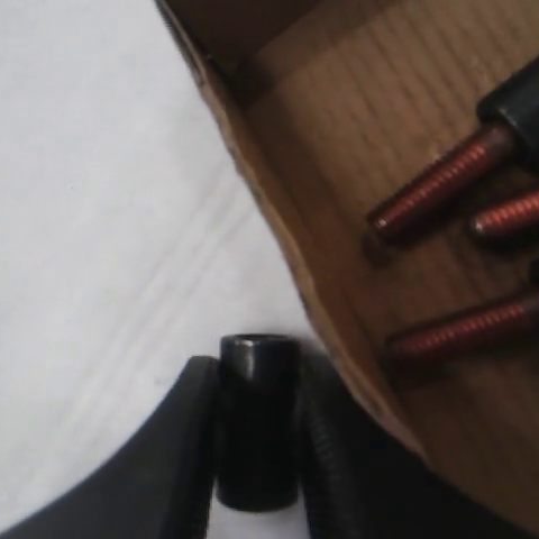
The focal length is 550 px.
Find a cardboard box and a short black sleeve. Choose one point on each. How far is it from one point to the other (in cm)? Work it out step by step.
Cardboard box: at (352, 135), depth ≈ 12.5 cm
Short black sleeve: at (257, 421), depth ≈ 10.6 cm
Gap in the image plane ≈ 6.3 cm
Depth gap = 12.5 − 10.6 = 1.9 cm
Distance = √(gap in the image plane² + depth gap²) = √(6.3² + 1.9²) = 6.6 cm
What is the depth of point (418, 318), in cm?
11.7
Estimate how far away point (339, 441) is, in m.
0.083
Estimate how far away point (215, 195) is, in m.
0.133
